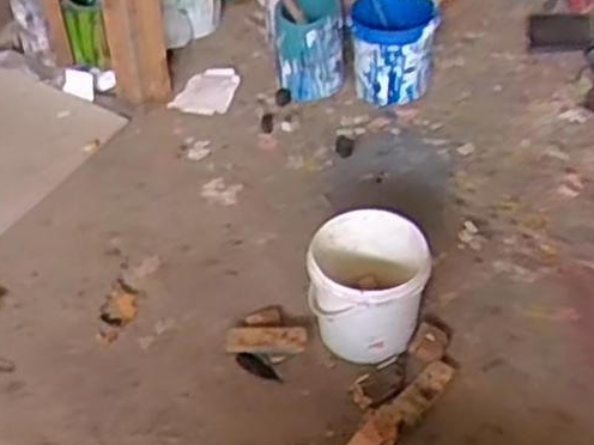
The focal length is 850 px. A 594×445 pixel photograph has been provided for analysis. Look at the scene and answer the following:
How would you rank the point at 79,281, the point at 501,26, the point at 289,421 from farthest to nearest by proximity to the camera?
the point at 501,26 > the point at 79,281 > the point at 289,421

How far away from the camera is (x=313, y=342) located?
3.053ft

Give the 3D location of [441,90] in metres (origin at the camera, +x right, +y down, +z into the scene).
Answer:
(0.200, -0.184, 1.206)

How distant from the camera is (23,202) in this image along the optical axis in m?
1.068

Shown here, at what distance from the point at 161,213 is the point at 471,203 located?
1.260 ft

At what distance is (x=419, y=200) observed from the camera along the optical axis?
3.508ft

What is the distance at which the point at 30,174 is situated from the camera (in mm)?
1098

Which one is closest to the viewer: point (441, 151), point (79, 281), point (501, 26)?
point (79, 281)

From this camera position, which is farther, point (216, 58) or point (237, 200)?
point (216, 58)

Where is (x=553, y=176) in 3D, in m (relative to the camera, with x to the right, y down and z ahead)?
(0.316, -0.056, 1.074)

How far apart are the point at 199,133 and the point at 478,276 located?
0.433 m

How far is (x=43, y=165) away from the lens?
1.107 meters

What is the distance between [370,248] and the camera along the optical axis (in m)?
0.920

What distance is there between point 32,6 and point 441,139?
581 millimetres

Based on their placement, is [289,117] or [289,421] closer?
[289,421]

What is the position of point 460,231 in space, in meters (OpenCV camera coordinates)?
(0.194, 0.011, 1.028)

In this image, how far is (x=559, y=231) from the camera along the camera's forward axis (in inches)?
40.35

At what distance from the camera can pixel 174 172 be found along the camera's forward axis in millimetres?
1112

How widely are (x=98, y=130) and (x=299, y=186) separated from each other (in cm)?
29.4

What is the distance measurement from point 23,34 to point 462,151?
2.067 ft

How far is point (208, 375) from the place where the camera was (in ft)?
2.949

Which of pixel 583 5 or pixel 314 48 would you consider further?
pixel 583 5

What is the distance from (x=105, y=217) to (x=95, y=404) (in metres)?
0.268
